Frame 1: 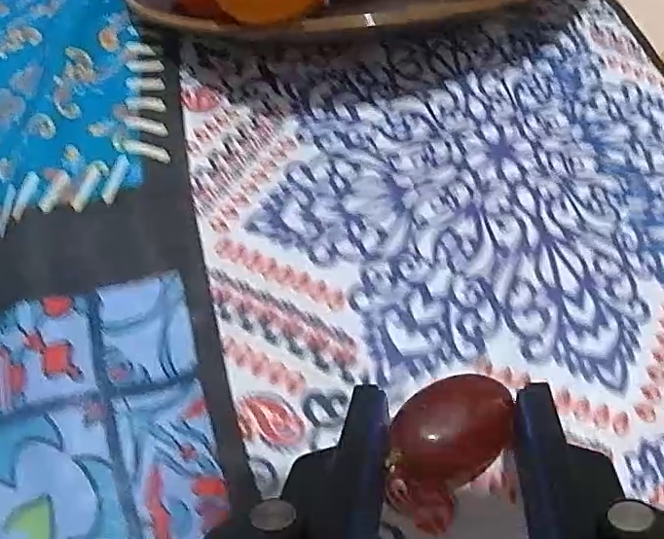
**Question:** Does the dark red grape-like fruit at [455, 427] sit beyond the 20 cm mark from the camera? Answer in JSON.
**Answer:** {"result": false}

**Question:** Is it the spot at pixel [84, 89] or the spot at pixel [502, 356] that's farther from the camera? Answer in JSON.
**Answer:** {"result": "spot at pixel [84, 89]"}

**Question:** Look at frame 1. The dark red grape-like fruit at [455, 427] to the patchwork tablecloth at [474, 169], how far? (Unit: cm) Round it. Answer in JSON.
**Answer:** {"result_cm": 8}

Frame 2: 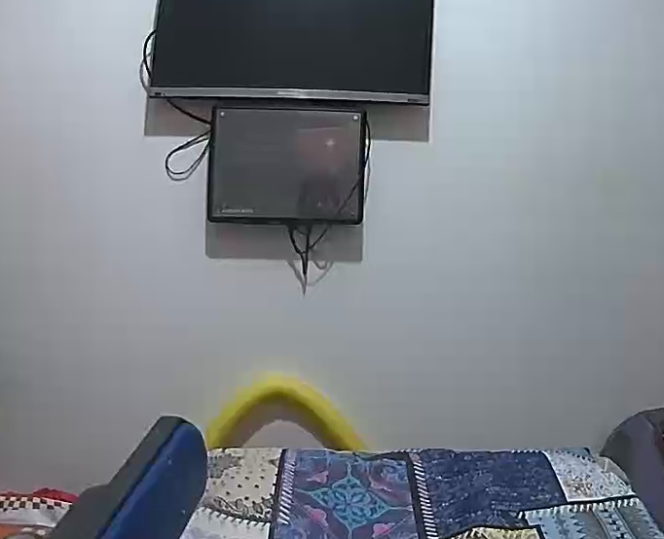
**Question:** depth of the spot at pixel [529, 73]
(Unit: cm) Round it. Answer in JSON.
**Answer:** {"result_cm": 155}

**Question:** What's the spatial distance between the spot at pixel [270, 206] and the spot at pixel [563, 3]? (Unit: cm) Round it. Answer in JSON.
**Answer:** {"result_cm": 102}

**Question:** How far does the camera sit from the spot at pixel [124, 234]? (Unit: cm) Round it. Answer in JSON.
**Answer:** {"result_cm": 152}

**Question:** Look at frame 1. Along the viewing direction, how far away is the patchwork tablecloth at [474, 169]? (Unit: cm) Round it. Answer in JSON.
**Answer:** {"result_cm": 17}

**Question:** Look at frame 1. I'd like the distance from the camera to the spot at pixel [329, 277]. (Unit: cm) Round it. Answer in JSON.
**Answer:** {"result_cm": 16}

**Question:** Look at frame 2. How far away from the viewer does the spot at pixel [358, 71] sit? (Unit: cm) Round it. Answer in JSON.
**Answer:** {"result_cm": 145}

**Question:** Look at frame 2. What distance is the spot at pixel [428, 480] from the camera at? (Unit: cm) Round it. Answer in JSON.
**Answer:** {"result_cm": 85}

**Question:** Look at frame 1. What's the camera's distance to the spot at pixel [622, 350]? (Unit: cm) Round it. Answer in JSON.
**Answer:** {"result_cm": 14}

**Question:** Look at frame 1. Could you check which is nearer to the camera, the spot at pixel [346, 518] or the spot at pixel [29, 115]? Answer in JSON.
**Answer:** {"result": "spot at pixel [346, 518]"}

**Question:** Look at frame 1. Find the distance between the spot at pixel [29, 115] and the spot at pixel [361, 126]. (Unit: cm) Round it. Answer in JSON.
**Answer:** {"result_cm": 12}

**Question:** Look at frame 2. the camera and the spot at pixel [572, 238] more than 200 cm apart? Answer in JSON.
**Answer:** {"result": false}

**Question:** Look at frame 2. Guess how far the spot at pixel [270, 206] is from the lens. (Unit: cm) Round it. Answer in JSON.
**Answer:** {"result_cm": 147}

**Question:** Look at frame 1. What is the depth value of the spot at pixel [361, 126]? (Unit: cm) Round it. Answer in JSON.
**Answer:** {"result_cm": 18}

